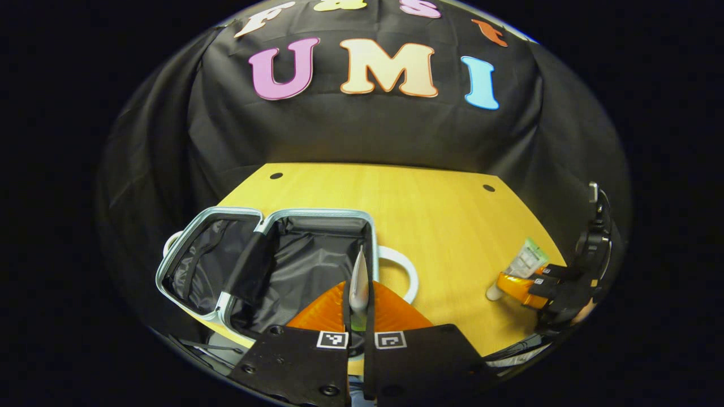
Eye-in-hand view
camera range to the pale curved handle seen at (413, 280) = 25.7 cm
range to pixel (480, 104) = 45.5 cm
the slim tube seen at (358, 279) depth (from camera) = 11.0 cm
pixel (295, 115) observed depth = 55.3 cm
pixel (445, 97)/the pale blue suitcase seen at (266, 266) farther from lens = pixel (445, 97)
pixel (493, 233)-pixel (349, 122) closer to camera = pixel (493, 233)
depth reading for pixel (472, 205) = 49.8 cm
